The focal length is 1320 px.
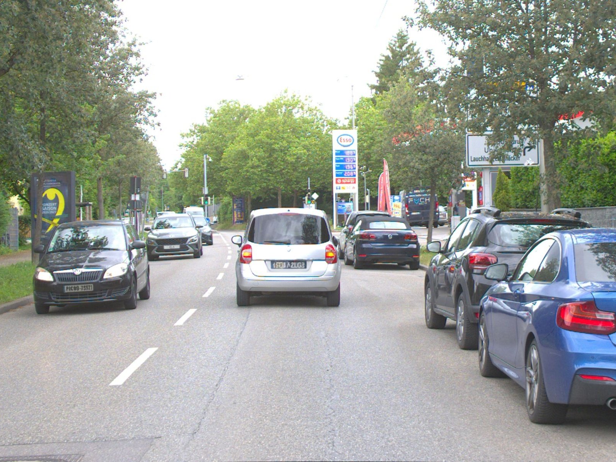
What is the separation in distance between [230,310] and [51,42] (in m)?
6.31

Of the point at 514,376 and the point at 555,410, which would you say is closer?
the point at 555,410

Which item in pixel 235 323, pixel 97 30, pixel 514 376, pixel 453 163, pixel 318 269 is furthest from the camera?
pixel 453 163

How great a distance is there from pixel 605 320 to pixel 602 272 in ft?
1.80

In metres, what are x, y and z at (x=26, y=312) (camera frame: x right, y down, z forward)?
(-4.68, 1.35, 22.02)

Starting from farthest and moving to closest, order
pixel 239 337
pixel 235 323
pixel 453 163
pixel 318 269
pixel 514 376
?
pixel 453 163, pixel 318 269, pixel 235 323, pixel 239 337, pixel 514 376

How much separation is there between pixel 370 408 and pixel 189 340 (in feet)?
18.9

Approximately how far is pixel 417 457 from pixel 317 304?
12995 millimetres

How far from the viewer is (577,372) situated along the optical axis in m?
8.70

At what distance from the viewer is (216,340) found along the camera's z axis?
15503 mm

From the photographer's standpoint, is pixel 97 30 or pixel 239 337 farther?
pixel 97 30

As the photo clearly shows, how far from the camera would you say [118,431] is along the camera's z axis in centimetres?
924

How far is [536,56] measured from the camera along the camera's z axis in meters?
21.5

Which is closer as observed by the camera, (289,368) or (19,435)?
(19,435)

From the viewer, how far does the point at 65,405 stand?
10.8 m

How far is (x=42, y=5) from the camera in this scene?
21.5 meters

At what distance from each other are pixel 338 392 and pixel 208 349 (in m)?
3.47

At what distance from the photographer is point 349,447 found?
863cm

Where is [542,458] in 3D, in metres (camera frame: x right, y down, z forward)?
(1.46, 1.41, 8.21)

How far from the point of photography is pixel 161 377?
12.2m

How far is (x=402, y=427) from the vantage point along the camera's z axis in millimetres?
9354

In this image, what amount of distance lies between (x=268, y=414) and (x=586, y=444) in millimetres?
2421

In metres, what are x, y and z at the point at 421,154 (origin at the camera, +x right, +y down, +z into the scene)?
(3.63, -2.43, 42.10)
